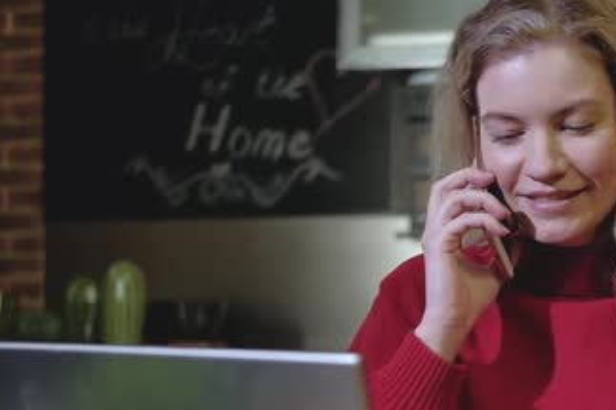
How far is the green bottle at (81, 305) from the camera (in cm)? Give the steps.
Edges: (83, 275), (79, 342)
Real size ≈ 16.7 cm
Size in the image = √((83 − 79)² + (342 − 275)²) = 67 px
Focal length ≈ 1440 px
Distance = focal length × real size ÷ size in the image = 1440 × 16.7 ÷ 67 = 358.9 cm
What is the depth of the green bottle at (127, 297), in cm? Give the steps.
Edges: (126, 259), (122, 344)
Real size ≈ 21.0 cm
Size in the image = √((126 − 122)² + (344 − 259)²) = 85 px
Distance = focal length × real size ÷ size in the image = 1440 × 21.0 ÷ 85 = 355.8 cm
